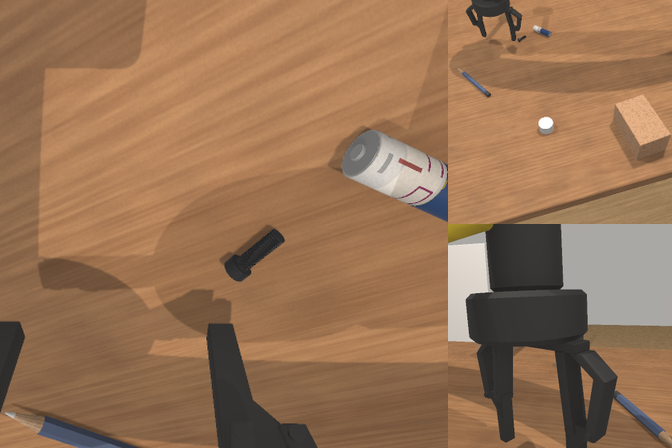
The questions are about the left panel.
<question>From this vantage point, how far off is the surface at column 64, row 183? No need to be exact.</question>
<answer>About 12 cm.</answer>
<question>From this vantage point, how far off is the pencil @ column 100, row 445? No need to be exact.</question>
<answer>About 22 cm.</answer>
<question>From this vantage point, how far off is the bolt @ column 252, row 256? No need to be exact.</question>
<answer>About 14 cm.</answer>
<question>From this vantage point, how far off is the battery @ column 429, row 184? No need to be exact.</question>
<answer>About 12 cm.</answer>
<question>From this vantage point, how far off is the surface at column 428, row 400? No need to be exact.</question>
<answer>About 22 cm.</answer>
